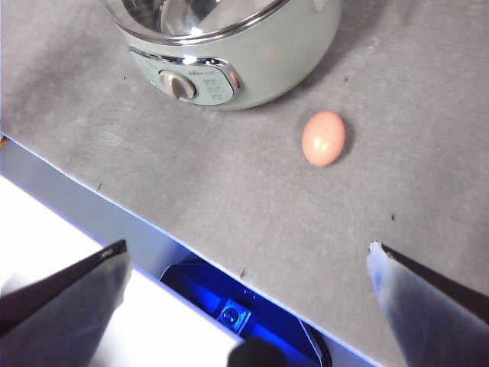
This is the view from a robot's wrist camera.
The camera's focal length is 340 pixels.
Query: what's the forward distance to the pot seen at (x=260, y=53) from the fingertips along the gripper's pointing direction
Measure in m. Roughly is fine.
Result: Looks like 0.22 m.
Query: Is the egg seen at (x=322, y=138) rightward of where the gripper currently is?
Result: Yes
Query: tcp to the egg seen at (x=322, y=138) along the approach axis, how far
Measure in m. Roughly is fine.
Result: Looks like 0.22 m.
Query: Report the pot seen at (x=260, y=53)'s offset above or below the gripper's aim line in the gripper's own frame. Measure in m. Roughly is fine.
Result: Go 0.07 m up.
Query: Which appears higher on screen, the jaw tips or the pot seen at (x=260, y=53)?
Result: In the image, the pot seen at (x=260, y=53) appears higher than the jaw tips.
